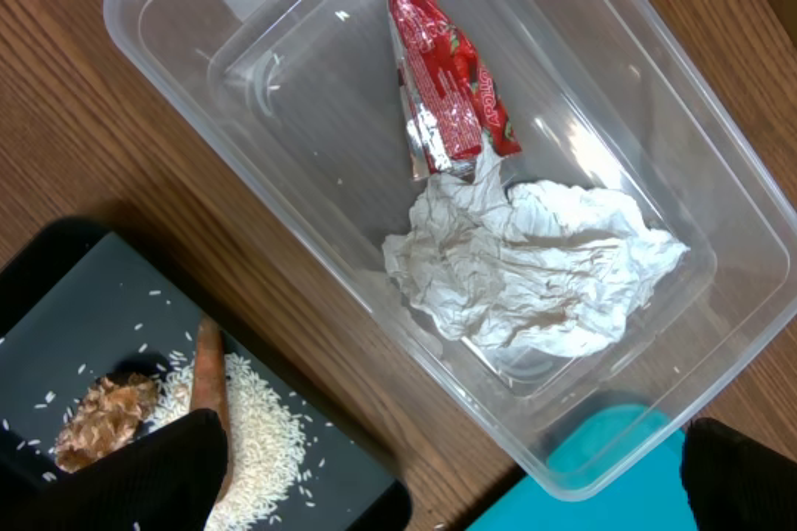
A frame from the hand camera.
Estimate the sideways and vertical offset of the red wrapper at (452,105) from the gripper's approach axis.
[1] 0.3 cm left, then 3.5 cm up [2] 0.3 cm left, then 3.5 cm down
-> 1
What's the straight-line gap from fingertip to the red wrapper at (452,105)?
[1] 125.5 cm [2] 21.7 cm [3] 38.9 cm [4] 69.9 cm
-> 2
